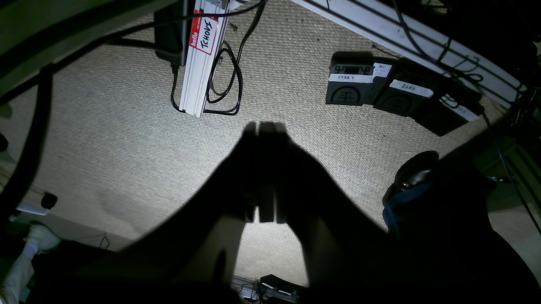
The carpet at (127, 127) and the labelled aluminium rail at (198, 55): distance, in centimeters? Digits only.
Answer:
44.9
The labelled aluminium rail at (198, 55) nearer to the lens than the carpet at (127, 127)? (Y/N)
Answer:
Y
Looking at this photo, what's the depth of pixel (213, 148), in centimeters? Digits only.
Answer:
80.1
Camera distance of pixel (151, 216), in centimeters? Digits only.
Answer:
119.6
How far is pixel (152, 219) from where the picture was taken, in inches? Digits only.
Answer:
47.9
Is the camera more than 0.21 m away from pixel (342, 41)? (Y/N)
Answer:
Y
